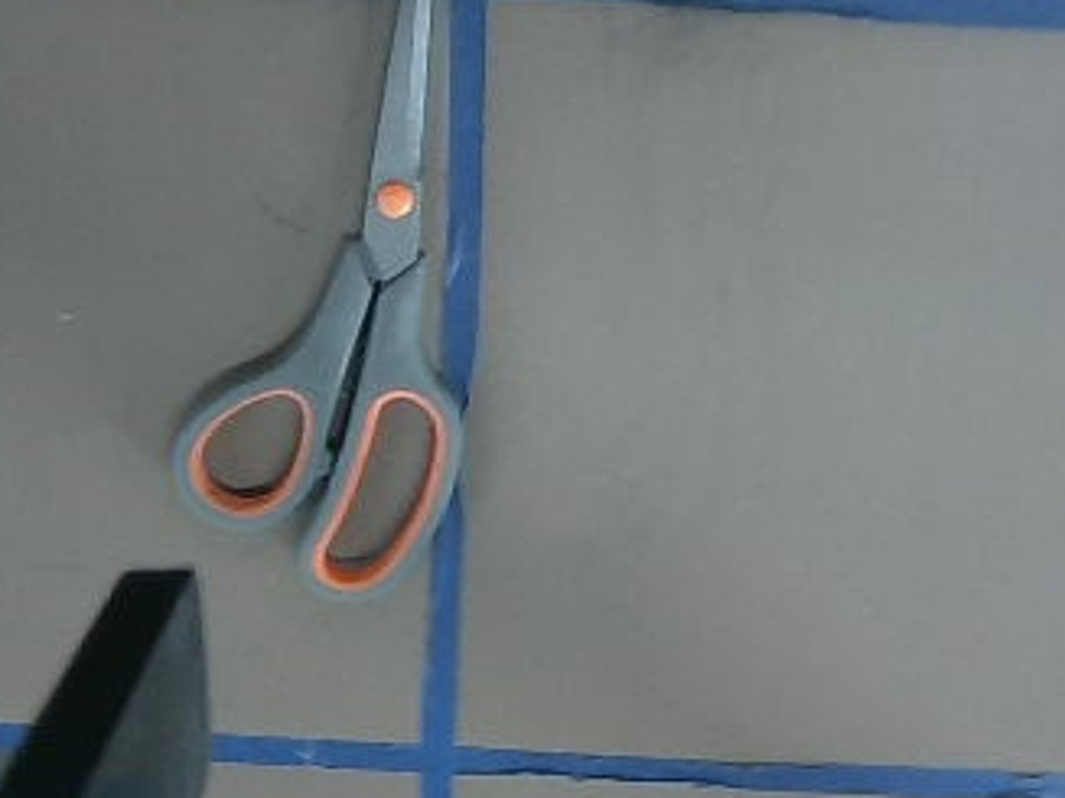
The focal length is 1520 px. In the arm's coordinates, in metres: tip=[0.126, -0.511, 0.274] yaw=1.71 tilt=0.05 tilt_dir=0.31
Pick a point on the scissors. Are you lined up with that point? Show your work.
Scissors: at (353, 376)
Where the gripper would land: (606, 112)
Gap right in the picture ≈ -0.074 m
Gap up in the picture ≈ -0.076 m
Picture right, in the arm's axes = (cos(yaw), sin(yaw)) = (cos(1.71), sin(1.71)) = (-0.139, 0.990)
Picture up, in the arm's axes = (-sin(yaw), cos(yaw)) = (-0.990, -0.139)
Move = gap right × picture right + gap up × picture up = -0.074 × (-0.139, 0.990) + (-0.076) × (-0.990, -0.139) = (0.086, -0.063) m
Target = tip + move = (0.126, -0.511) + (0.086, -0.063) = (0.212, -0.574) m
Length of the move = √(0.086² + (-0.063)²) = 0.107 m
Lined up (within 0.02 m)? 0.107 ≥ 0.02, so no
